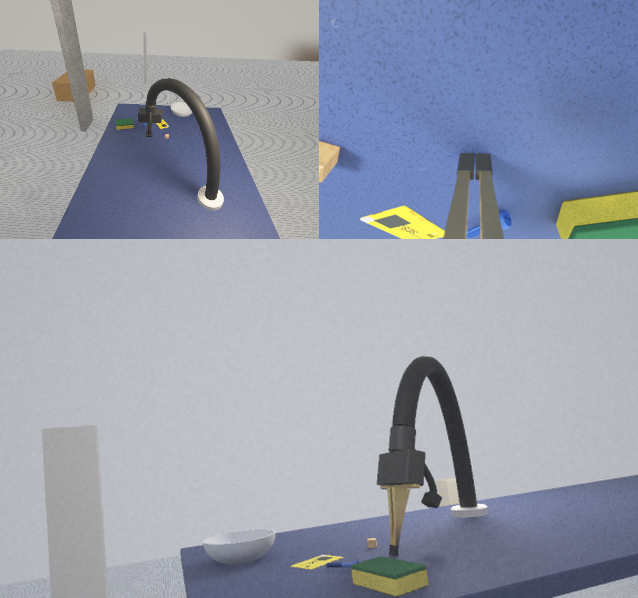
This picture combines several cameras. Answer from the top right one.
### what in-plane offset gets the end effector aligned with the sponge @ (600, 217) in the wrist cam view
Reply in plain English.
The horizontal and vertical correction to target the sponge @ (600, 217) is 11.0 centimeters to the right and 6.9 centimeters down.

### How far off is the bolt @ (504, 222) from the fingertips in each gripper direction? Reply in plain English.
Your fingertips get to the bolt @ (504, 222) if you move the hand 2.7 centimeters to the right, 8.3 centimeters down and 1.2 centimeters forward.

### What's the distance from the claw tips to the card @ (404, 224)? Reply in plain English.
The card @ (404, 224) lies roughly 12.8 centimeters from the fingertips.

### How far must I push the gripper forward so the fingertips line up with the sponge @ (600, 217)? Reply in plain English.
For the fingertips to be even with the sponge @ (600, 217), the arm must advance 0.6 centimeters.

